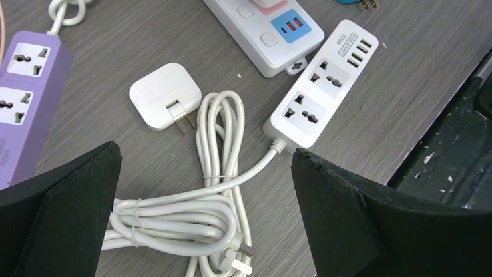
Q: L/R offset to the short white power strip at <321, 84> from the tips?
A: Right: 116 mm.
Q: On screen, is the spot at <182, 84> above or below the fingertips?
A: Above.
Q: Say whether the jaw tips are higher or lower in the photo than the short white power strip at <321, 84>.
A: Lower.
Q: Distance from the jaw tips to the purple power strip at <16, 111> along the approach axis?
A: About 93 mm.
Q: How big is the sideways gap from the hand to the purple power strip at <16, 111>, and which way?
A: Left: 178 mm.
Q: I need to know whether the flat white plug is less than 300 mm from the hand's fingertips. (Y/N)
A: Y.
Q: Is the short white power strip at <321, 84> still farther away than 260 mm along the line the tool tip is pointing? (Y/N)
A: N.
